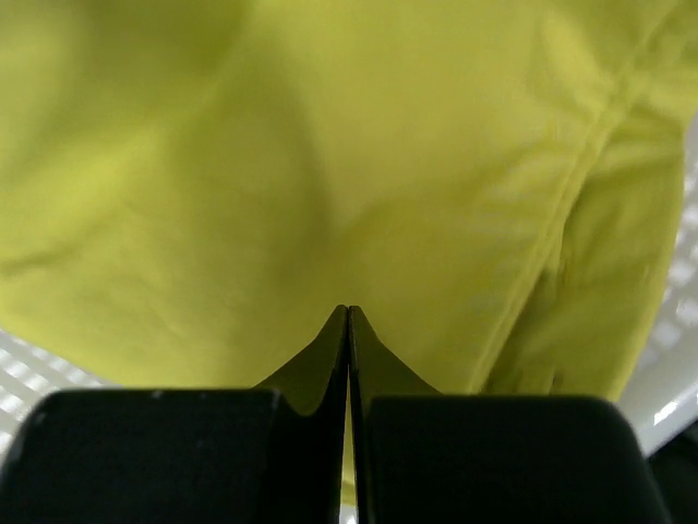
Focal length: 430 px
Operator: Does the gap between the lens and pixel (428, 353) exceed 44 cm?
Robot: No.
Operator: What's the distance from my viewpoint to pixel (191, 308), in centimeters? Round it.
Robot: It's about 20 cm away.
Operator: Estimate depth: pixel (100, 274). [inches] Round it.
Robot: The camera is 8 in from pixel (100, 274).
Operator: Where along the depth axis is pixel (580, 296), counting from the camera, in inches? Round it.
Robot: It's roughly 8 in from the lens.
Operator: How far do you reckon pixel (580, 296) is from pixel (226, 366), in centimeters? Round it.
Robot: 18 cm or so.
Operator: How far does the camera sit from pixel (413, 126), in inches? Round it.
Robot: Somewhere near 8 in.
